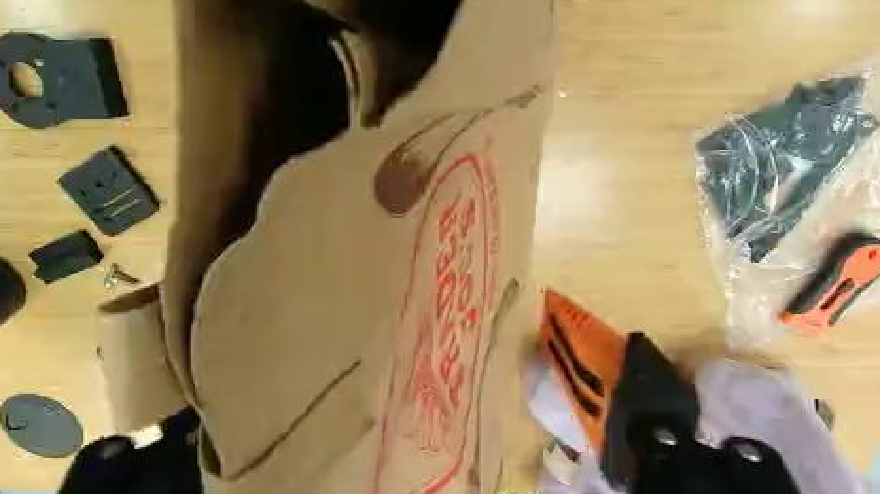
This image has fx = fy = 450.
The photo places the orange cutter @ (858, 260) at a depth of 0.393m.
The true length of the orange cutter @ (858, 260), not its pixel size, is 0.105m.
